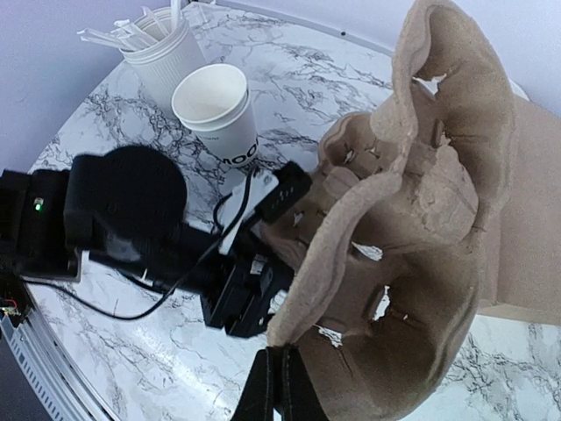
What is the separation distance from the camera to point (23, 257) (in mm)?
157

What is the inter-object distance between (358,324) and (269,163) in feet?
0.967

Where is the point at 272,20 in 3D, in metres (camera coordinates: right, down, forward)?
(-0.003, -0.381, 0.537)

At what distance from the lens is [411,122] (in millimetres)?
94

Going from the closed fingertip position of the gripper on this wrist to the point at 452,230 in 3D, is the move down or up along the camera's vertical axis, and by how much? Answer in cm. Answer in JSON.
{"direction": "up", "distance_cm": 4.3}

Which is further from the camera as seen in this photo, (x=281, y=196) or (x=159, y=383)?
(x=159, y=383)

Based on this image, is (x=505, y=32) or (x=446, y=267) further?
(x=505, y=32)

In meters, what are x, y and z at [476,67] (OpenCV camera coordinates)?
(0.098, -0.067, 0.112)

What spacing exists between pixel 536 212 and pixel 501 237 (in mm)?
56

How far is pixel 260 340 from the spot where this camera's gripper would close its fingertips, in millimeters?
256

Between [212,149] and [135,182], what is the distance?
218 mm

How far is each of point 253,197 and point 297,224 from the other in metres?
0.083

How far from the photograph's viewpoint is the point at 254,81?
47.5 centimetres

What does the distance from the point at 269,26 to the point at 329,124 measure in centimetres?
27.7

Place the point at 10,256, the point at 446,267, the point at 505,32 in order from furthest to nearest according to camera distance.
1. the point at 505,32
2. the point at 10,256
3. the point at 446,267

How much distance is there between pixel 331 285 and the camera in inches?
3.46

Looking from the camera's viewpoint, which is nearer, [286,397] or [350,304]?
[286,397]

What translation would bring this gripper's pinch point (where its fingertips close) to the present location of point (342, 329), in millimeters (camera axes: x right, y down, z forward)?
(34, 10, 49)

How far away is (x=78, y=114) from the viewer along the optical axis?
1.766ft

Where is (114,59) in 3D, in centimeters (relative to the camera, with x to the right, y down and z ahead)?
(-38.1, -35.6, 59.7)

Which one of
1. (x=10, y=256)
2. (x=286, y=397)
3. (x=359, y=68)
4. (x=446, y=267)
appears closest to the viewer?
(x=286, y=397)

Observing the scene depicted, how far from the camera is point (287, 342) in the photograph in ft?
0.291

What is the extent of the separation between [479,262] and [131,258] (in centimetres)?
19.6

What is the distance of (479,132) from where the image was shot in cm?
12.2

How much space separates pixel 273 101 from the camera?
1.484 feet

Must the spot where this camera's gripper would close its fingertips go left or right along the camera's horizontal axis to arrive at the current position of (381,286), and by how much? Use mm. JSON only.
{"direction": "right", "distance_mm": 57}

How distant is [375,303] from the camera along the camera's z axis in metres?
0.152
